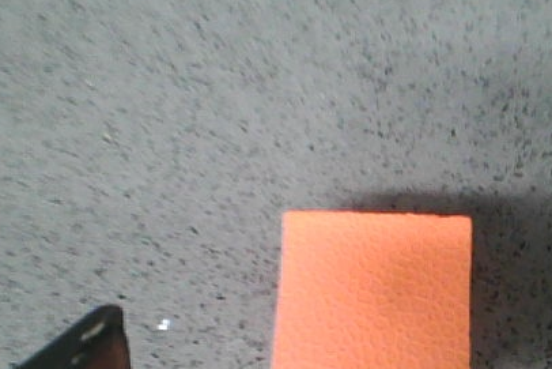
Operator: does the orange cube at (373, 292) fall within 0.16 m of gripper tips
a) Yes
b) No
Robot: a
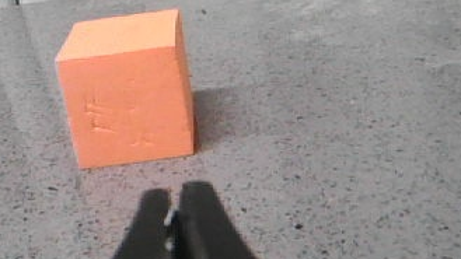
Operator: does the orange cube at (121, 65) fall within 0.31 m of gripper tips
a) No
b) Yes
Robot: b
